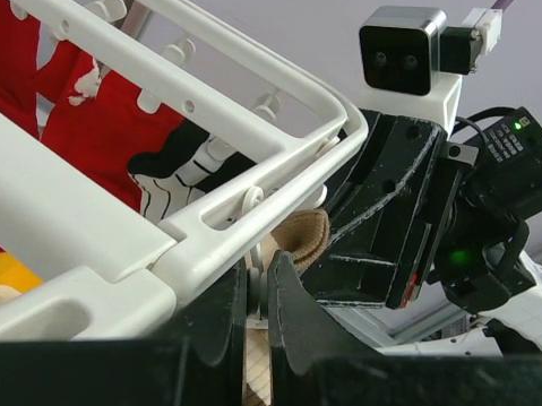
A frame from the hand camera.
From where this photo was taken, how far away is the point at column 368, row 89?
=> About 275 millimetres
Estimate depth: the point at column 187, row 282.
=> About 92 millimetres
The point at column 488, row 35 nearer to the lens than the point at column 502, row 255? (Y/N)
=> Y
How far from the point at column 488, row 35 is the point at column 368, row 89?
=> About 69 millimetres
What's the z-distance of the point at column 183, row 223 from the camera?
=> About 106 millimetres
